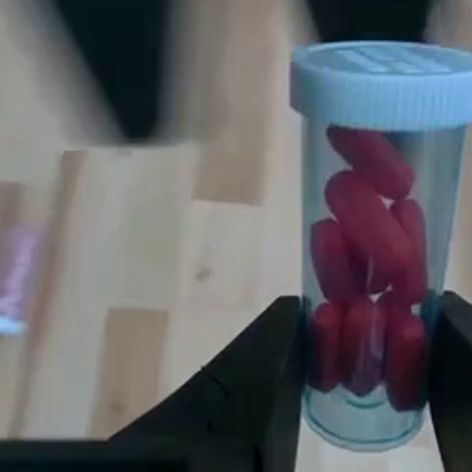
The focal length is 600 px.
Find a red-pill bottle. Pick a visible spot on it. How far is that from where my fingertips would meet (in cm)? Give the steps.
Where the fingertips would meet: pixel (359, 321), depth: about 10.9 cm
Red-pill bottle: pixel (390, 98), depth: about 7.9 cm
Forward = object depth - fingertip depth = 7.9 - 10.9 = -3.0 cm
Right of the fingertips: about 0.1 cm
Down from the fingertips: about -3.5 cm
Total distance = sqrt(forward^2 + right^2 + down^2) = sqrt((-3.0)^2 + 0.1^2 + (-3.5)^2) = 4.6 cm
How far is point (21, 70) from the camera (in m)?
0.403
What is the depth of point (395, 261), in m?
0.091
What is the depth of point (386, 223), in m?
0.089
